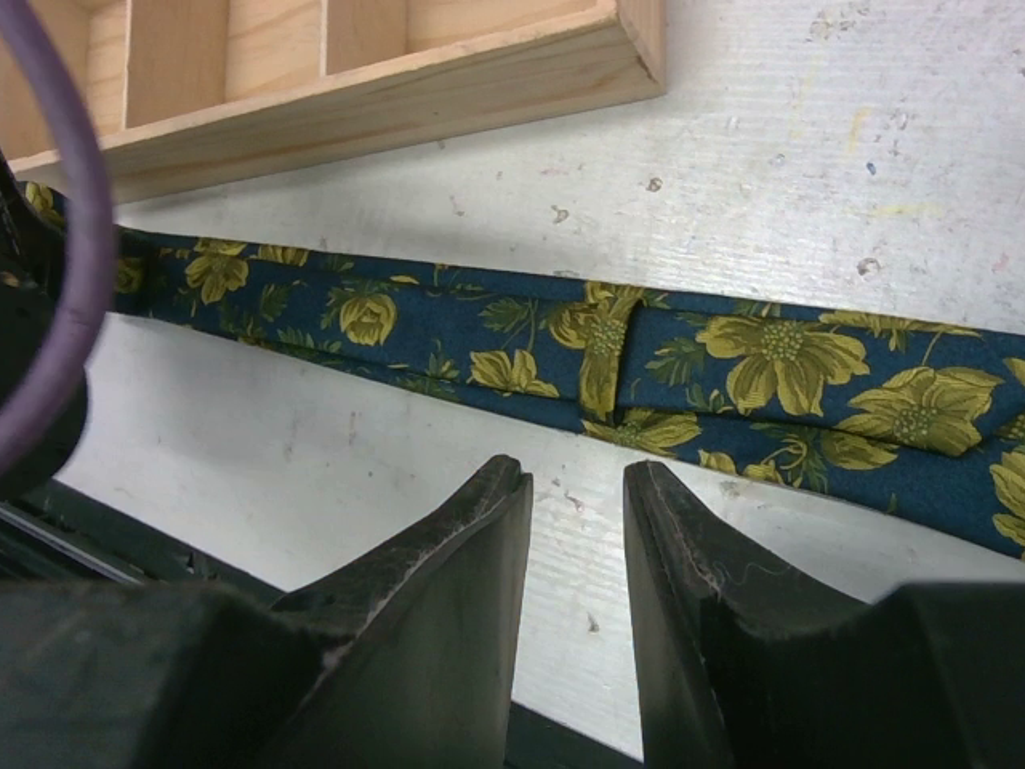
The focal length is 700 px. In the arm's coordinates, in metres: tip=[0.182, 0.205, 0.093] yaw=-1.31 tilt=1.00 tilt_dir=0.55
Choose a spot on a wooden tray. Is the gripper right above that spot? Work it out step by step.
Wooden tray: at (255, 60)
Where the gripper would land: (691, 455)
Gap right in the picture ≈ -0.208 m
Gap up in the picture ≈ 0.184 m
Picture right, in the arm's axes = (cos(yaw), sin(yaw)) = (cos(-1.31), sin(-1.31)) = (0.258, -0.966)
Picture up, in the arm's axes = (-sin(yaw), cos(yaw)) = (0.966, 0.258)
Move = gap right × picture right + gap up × picture up = -0.208 × (0.258, -0.966) + 0.184 × (0.966, 0.258) = (0.124, 0.248) m
New position = tip + move = (0.182, 0.205) + (0.124, 0.248) = (0.306, 0.453) m
Distance to move = √(0.124² + 0.248²) = 0.277 m
Lined up (within 0.02 m)? 0.277 ≥ 0.02, so no
